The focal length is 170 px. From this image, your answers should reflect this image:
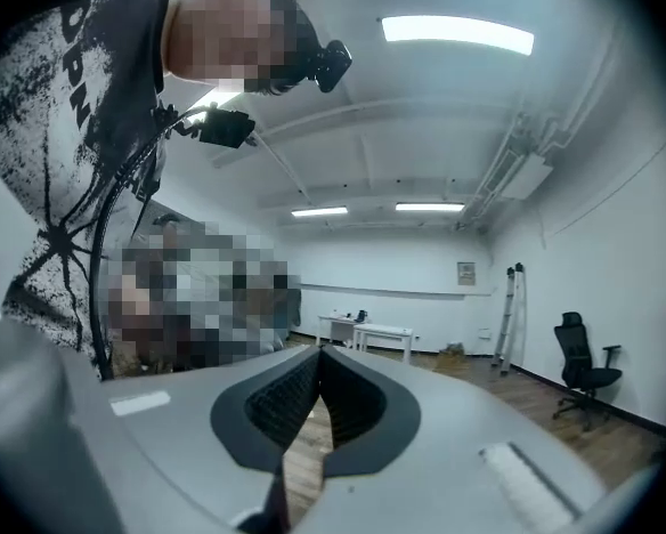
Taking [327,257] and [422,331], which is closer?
[422,331]

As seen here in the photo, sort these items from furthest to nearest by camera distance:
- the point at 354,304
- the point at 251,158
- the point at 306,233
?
1. the point at 306,233
2. the point at 354,304
3. the point at 251,158

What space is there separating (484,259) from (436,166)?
8.881 ft

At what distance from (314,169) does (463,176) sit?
2.843 meters

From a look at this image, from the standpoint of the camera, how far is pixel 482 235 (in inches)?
143.99

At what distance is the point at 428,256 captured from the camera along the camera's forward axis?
13.185 feet

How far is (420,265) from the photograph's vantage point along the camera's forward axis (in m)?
4.022

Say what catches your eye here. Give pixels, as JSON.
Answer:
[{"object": "bench", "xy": [383, 329]}]

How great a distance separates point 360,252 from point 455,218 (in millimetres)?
2597

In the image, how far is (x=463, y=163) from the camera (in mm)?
2318

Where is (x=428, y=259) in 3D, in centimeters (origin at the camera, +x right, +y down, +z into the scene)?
(237.4, -17.9, 399.6)

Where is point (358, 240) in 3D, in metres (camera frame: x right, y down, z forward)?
(0.699, -0.727, 4.598)

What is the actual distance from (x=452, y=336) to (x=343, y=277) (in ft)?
9.825

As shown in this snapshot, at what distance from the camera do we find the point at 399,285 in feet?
13.268

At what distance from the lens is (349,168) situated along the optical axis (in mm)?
2872

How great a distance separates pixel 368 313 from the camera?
13.321ft

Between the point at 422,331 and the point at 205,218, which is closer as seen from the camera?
the point at 205,218

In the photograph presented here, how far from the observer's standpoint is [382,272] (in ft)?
13.879
